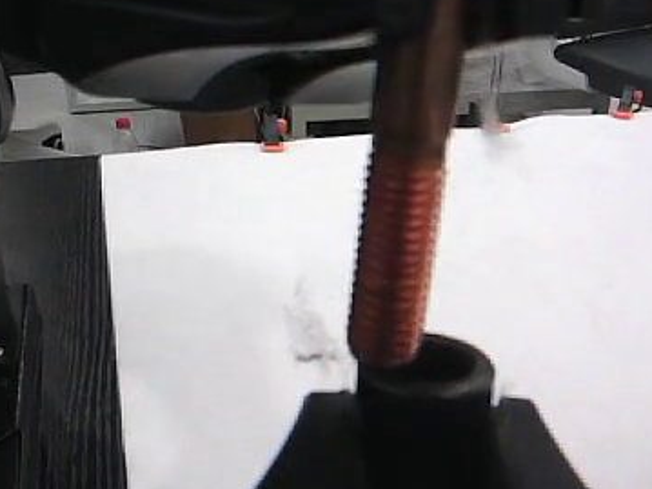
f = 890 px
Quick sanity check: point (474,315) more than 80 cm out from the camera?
no

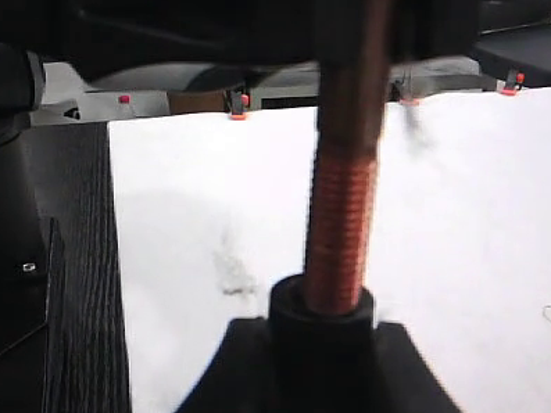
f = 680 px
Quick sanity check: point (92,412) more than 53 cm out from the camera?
no

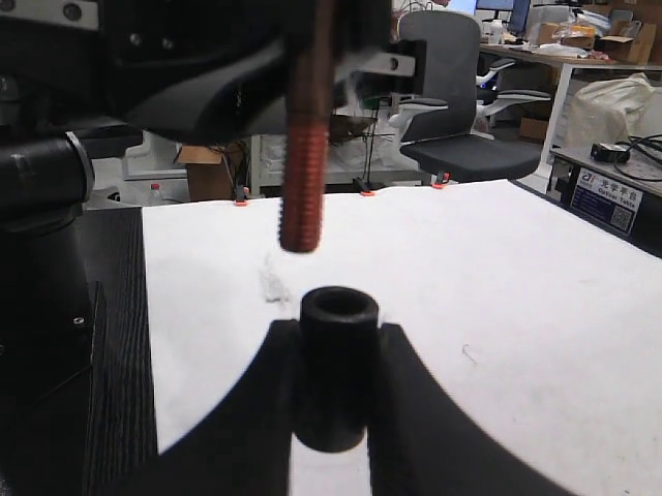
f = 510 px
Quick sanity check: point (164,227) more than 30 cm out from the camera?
yes

